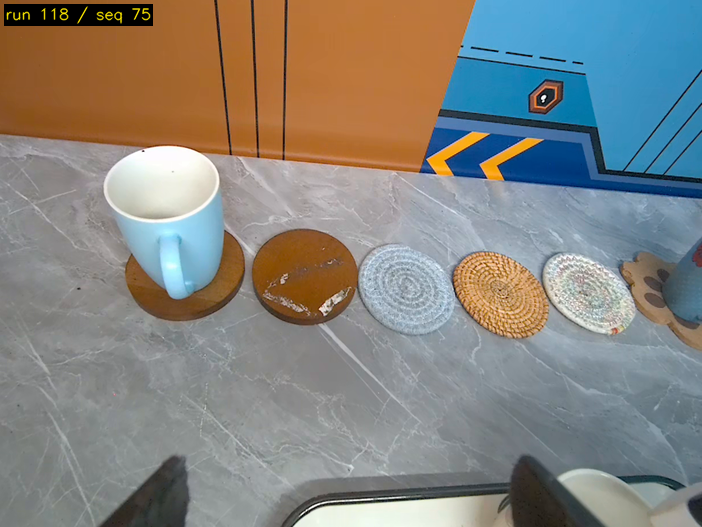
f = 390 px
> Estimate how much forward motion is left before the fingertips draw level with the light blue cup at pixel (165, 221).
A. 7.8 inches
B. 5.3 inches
A
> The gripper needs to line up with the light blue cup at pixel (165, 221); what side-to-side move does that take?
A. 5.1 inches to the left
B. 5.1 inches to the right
A
